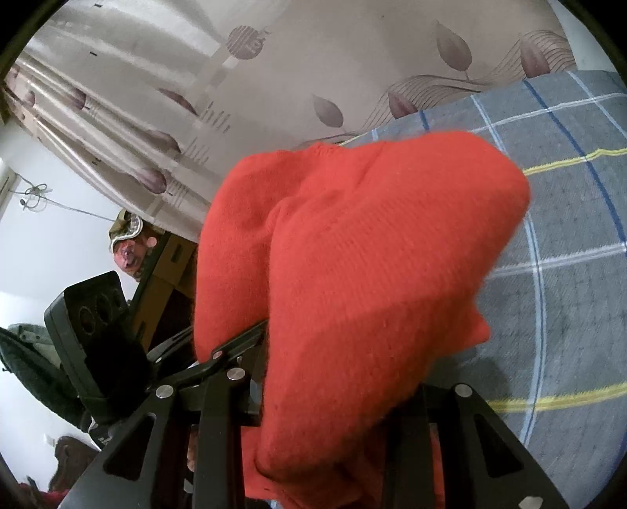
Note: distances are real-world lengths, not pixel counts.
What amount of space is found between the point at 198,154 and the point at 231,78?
27.9cm

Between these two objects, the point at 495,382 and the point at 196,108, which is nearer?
the point at 495,382

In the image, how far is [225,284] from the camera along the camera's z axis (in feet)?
0.459

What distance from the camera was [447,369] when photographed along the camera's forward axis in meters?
0.157

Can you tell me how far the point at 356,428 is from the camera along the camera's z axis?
2.60 inches

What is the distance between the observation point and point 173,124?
18.47 inches

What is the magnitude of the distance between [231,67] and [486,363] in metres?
0.584

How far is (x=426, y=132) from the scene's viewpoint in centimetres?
31.3

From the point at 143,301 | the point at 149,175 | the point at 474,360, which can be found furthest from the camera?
the point at 143,301

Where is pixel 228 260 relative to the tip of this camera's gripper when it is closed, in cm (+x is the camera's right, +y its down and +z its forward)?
(-5.2, -4.0, 1.2)

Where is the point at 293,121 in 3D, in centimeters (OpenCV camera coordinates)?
(-4.1, -31.4, 45.9)

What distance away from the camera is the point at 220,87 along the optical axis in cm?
37.8

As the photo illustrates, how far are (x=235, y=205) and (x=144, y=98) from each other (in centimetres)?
56.8

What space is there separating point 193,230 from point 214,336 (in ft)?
3.315

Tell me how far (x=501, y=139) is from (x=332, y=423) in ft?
1.122

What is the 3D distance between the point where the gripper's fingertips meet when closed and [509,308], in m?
0.153

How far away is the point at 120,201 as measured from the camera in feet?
2.757

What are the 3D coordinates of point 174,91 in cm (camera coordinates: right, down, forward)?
(-31.6, -39.9, 37.5)

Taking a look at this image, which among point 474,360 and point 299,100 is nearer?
point 474,360

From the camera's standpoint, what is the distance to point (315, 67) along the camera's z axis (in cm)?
32.4

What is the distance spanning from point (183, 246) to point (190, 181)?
18.37 inches

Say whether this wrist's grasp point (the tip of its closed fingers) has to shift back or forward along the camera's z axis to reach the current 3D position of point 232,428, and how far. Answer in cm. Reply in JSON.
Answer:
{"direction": "back", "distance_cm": 7.0}

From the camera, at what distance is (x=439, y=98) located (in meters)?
0.296

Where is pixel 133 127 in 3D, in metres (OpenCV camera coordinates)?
(-0.529, -0.408, 0.476)

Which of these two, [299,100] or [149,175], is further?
[149,175]

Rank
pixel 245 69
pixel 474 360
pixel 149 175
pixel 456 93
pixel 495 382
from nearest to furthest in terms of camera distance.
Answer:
pixel 495 382, pixel 474 360, pixel 456 93, pixel 245 69, pixel 149 175

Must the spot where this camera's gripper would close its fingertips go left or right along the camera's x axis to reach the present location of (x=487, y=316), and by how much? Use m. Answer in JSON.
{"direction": "right", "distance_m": 0.138}
